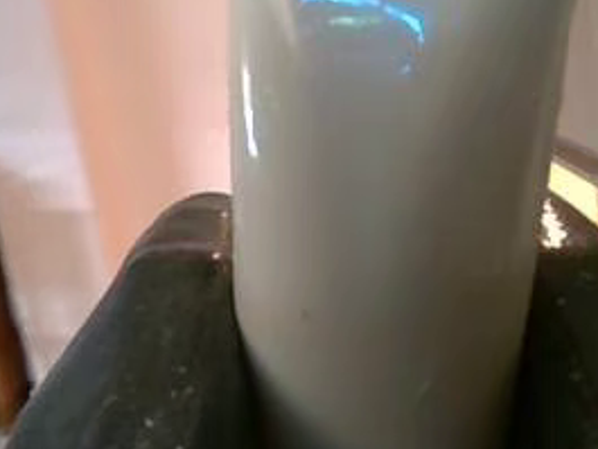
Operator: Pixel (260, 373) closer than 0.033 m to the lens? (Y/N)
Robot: N
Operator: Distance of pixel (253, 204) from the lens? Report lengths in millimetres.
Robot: roughly 61 mm
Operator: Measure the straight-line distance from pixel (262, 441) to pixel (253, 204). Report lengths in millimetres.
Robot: roughly 17 mm
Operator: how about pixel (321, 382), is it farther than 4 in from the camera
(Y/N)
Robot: N
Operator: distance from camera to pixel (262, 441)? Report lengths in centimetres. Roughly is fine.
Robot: roughly 6 cm
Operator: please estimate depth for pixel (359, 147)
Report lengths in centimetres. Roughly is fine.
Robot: roughly 6 cm
